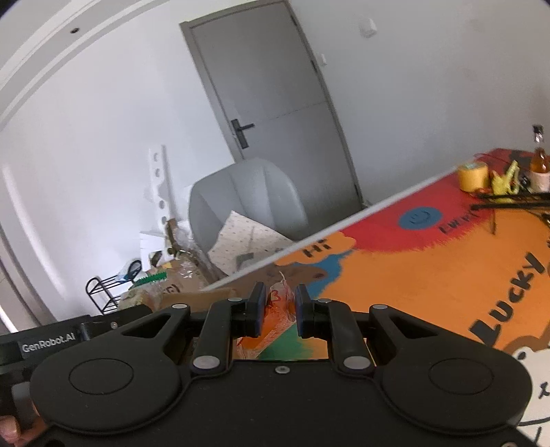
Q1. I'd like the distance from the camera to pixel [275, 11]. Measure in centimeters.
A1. Roughly 152.1 cm from the viewpoint.

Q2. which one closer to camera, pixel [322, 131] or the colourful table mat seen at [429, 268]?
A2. The closer one is the colourful table mat seen at [429, 268].

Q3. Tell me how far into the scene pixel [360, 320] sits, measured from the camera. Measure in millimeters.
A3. It's roughly 88 mm from the lens.

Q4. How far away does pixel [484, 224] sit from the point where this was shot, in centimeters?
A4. Pixel [484, 224] sits about 35.5 cm away.

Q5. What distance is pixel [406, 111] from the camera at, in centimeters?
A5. The depth is 109.5 cm.

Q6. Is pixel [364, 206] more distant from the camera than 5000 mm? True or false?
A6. False

